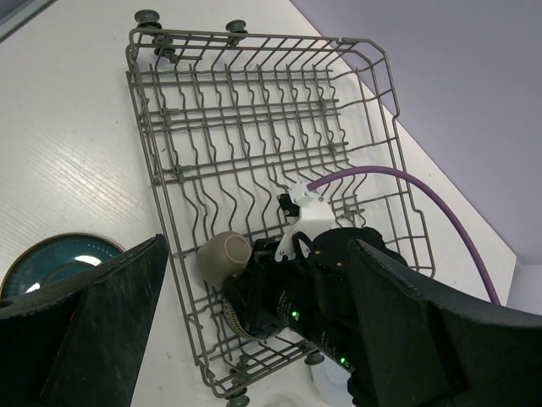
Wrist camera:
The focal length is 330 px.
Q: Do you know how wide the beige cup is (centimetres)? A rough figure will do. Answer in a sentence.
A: The span of the beige cup from edge to edge is 7 cm.
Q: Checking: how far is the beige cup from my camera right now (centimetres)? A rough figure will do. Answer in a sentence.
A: The z-distance from the camera to the beige cup is 41 cm.
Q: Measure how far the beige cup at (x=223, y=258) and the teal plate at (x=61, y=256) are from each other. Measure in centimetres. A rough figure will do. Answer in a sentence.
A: The beige cup at (x=223, y=258) and the teal plate at (x=61, y=256) sit about 19 cm from each other.
